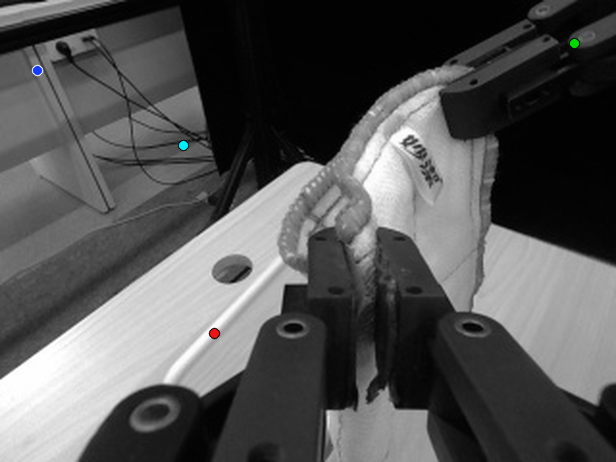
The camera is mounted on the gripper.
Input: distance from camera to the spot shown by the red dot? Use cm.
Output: About 43 centimeters from the camera.
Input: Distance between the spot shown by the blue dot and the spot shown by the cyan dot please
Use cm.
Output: 77 centimeters or so.
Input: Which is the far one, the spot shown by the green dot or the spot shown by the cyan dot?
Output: My answer is the spot shown by the cyan dot.
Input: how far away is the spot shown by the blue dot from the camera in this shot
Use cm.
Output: Around 131 centimeters.
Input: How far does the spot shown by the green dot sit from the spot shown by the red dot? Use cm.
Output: roughly 39 centimeters
